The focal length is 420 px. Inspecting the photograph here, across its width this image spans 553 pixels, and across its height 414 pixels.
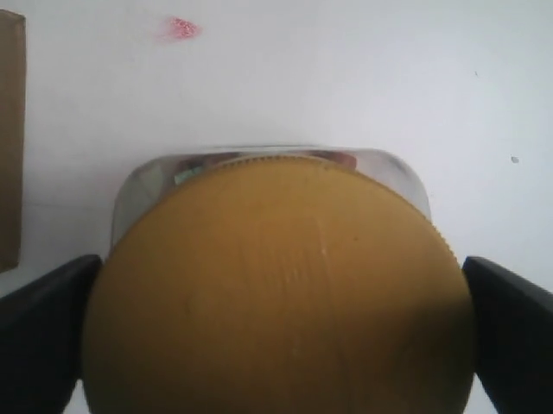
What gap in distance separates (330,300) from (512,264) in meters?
0.223

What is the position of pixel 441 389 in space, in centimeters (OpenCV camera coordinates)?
(3.7, 4.5, 9.7)

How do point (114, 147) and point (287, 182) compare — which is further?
point (114, 147)

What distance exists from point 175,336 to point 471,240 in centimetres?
22.4

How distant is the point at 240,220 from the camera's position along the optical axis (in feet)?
0.297

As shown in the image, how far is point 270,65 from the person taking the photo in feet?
0.809

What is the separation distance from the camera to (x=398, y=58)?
251mm

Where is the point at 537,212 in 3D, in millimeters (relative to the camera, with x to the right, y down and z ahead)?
(162, 14, 266)

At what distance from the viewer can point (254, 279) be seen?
92 mm

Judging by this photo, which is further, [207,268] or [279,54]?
[279,54]

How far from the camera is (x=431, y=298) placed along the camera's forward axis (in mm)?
95

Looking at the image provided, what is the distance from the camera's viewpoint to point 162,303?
91 mm

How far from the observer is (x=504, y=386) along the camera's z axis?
3.57 inches

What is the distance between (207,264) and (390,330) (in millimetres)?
43

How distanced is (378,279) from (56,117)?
0.713ft

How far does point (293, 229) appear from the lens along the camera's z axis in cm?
9.1

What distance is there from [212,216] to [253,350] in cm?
3.1

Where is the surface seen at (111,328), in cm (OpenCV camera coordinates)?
(-3.5, 3.0, 9.2)

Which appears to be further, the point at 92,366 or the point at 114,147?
the point at 114,147

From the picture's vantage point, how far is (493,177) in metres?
0.262

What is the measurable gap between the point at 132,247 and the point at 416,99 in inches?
8.26
